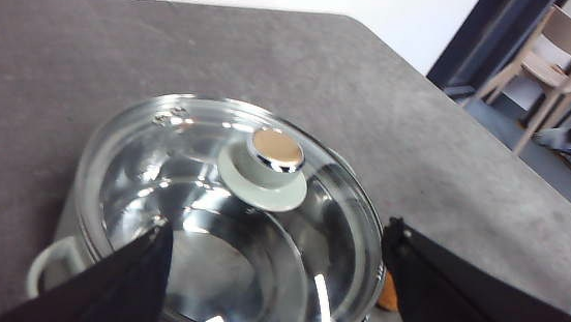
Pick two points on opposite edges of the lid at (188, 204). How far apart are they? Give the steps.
True size ≈ 23.3 cm
Opposite edges: (86, 150), (372, 301)
Size in pixels = √((372 - 86)² + (301 - 150)²) = 323 px
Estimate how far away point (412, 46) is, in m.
1.50
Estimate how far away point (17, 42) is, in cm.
61.1
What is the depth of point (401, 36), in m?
1.43
